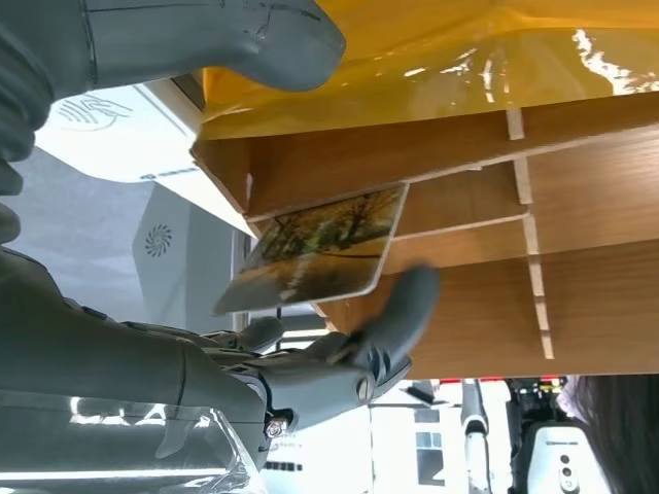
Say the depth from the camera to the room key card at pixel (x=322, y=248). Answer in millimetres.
Looks like 136 millimetres.

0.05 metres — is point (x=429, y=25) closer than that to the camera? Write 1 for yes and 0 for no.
0

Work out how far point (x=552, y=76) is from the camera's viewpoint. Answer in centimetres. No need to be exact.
11 centimetres or so.

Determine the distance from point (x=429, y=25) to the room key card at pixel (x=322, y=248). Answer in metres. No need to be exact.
Close to 0.07 metres.

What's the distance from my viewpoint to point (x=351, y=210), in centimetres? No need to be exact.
The camera is 15 centimetres from point (x=351, y=210).

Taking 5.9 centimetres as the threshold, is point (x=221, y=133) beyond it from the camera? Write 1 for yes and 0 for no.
1

